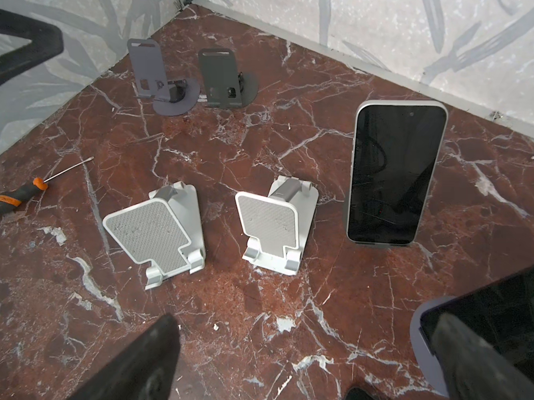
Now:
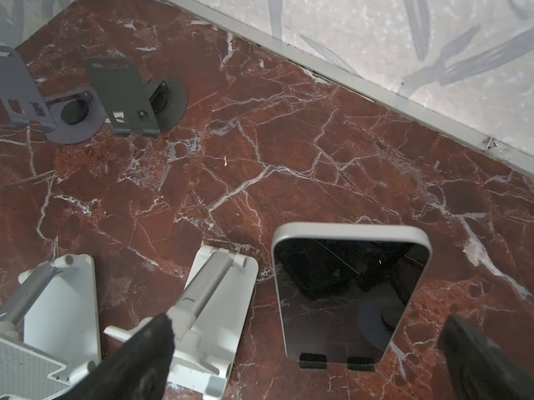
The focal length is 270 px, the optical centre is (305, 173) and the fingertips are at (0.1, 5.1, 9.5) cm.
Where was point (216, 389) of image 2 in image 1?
[293, 267]
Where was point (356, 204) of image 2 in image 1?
[389, 154]
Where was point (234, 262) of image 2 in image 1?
[302, 186]
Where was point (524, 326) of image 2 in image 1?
[524, 236]
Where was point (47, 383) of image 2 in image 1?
[176, 255]
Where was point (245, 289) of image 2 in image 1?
[309, 208]
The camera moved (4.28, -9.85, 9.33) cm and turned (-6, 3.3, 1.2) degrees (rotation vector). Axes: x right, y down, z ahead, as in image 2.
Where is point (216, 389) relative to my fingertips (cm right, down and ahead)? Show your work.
Same point in image 1: (293, 267)
Lens distortion: small
With the camera's turn undone = (293, 267) rotated by (6, -3.3, -1.2) degrees = (280, 237)
Disparity in y = 237 − 389 = -152 px
Pixels from centre = 237 − 173 = 64 px
Depth = (focal length × move down − pixels from centre × move ahead) / disparity = (270 × (-9.85) − 64 × 9.33) / (-152) = (-2659.5 − 597.12) / (-152) = -3256.62 / (-152) = 21.4 cm
Right of the camera ≈ -7.0 cm
Down from the camera ≈ 16.0 cm
From the fingertips = (right, down, depth) − fingertips = (-7.0, 16.0, 21.4) − (0.1, 5.1, 9.5) = (-7.1, 10.9, 11.9) cm
If I closed now, would that point be between the fingertips? no
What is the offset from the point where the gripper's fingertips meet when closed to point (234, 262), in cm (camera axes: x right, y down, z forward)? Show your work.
Same point in image 1: (302, 186)
Lens distortion: small
With the camera's turn undone = (302, 186) rotated by (6, -3.3, -1.2) degrees = (286, 158)
Disparity in y = 158 − 262 = -104 px
Pixels from centre = 158 − 173 = -15 px
Depth = (focal length × move down − pixels from centre × move ahead) / disparity = (270 × (-9.85) − (-15) × 9.33) / (-104) = (-2659.5 − (-139.95)) / (-104) = -2519.55 / (-104) = 24.2 cm
Right of the camera ≈ -6.3 cm
Down from the camera ≈ 7.5 cm
From the fingertips = (right, down, depth) − fingertips = (-6.3, 7.5, 24.2) − (0.1, 5.1, 9.5) = (-6.4, 2.4, 14.7) cm
If I closed now, would that point be between the fingertips? no
